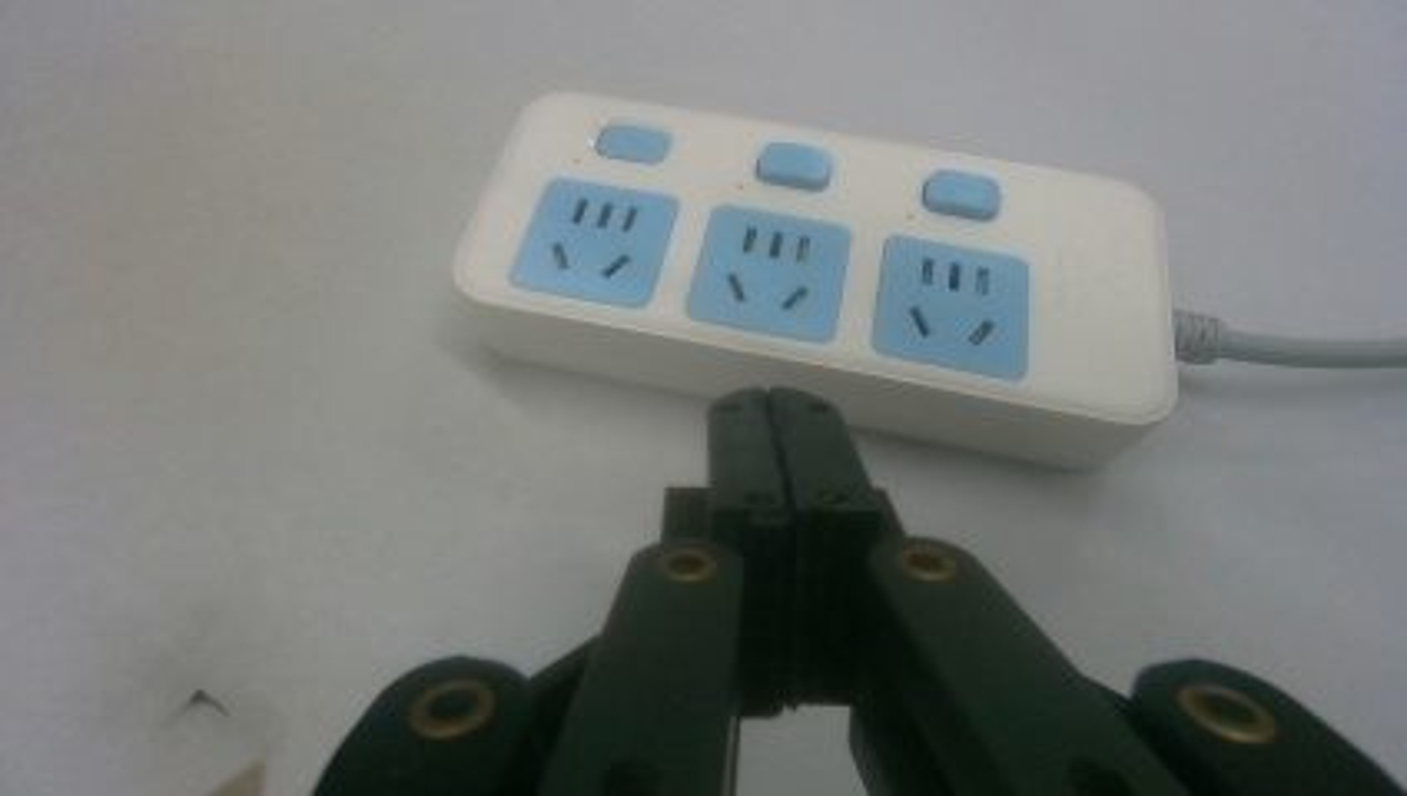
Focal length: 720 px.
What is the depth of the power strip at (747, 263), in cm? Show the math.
Physical size ≈ 16.5 cm
Opposite edges: (477, 216), (1173, 338)
Apparent size = sqrt((1173 - 477)^2 + (338 - 216)^2) = 707 px
Distance = focal length * physical size / apparent size = 720 * 16.5 / 707 = 16.8 cm
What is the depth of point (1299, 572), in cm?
17.0
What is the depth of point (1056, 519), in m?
0.17
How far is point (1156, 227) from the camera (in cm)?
17.6
